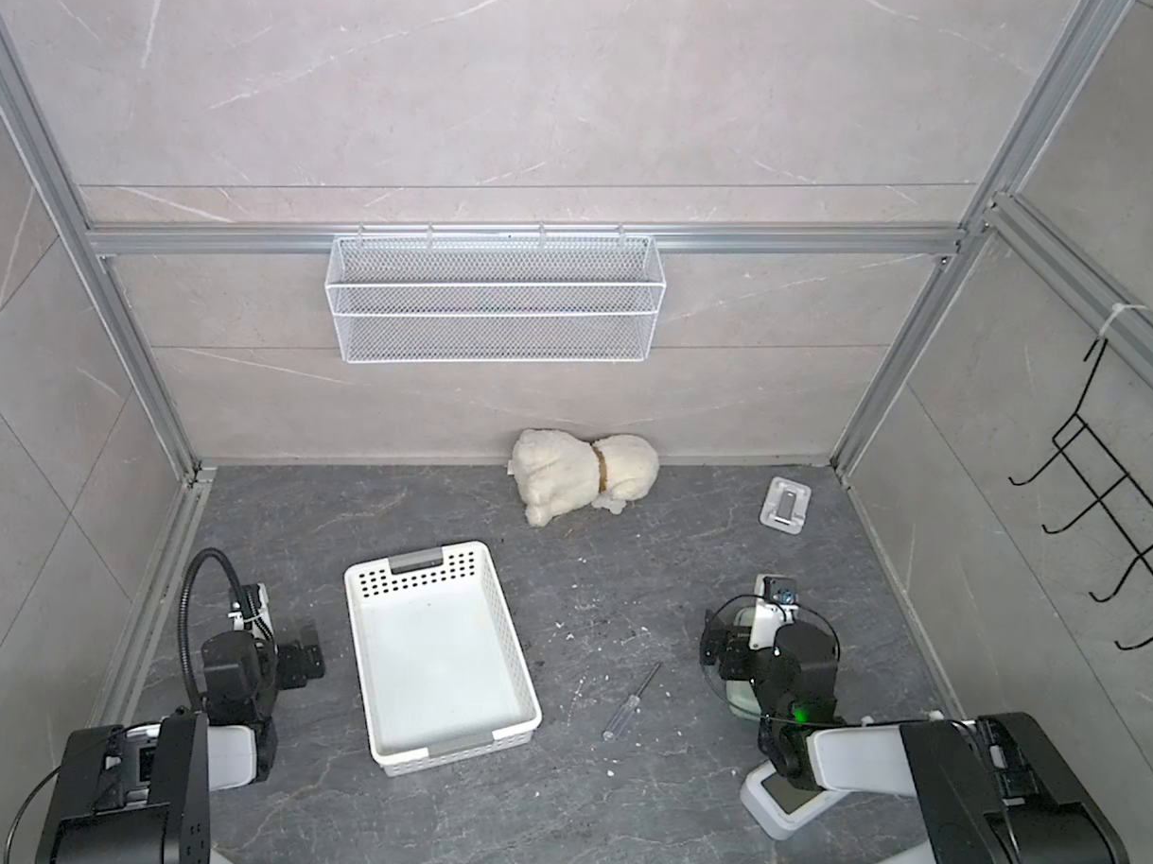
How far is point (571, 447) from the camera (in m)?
1.116
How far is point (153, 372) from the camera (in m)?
1.103
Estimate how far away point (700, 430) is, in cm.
122.4
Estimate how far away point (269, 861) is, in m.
0.814
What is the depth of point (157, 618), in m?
1.056
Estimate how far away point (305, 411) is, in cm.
119.0
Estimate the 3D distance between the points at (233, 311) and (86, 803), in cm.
77.7
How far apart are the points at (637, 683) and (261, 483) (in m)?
0.718
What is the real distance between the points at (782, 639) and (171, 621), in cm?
84.3
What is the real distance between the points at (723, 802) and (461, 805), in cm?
32.7
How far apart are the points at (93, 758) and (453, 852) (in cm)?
47.2
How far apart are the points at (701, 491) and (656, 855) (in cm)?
61.3
